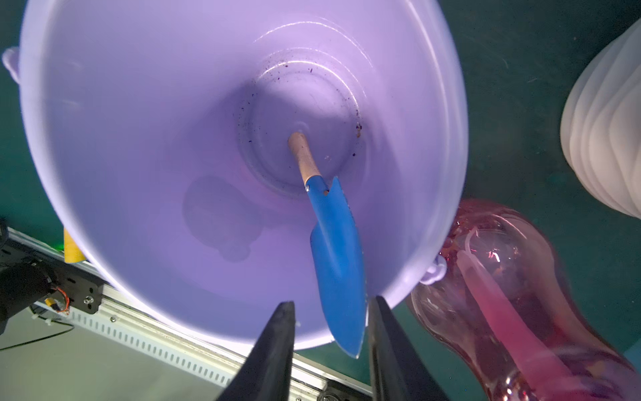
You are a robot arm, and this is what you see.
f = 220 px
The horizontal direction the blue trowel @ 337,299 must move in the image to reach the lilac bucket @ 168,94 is left.
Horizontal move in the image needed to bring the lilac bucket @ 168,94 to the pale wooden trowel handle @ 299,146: right.
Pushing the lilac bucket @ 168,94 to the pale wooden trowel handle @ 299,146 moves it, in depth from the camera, farther
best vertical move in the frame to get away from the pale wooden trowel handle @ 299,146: down
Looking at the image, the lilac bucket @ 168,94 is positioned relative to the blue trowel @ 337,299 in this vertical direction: up.
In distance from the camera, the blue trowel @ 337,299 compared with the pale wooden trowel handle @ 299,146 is closer.
